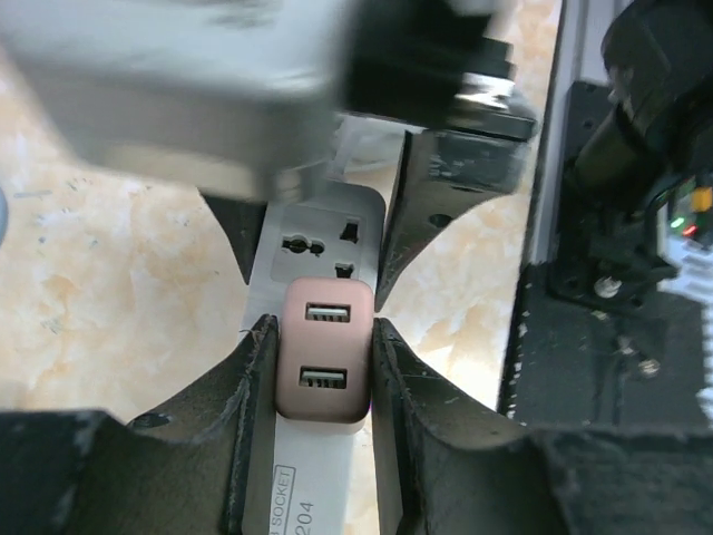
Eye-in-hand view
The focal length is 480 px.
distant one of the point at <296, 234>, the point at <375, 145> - The point at <375, 145>.
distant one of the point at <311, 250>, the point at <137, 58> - The point at <311, 250>.
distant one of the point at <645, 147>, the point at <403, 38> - The point at <645, 147>.
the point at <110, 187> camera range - 32 cm.
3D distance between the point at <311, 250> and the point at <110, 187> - 21 cm.
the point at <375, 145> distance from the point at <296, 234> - 18 cm.
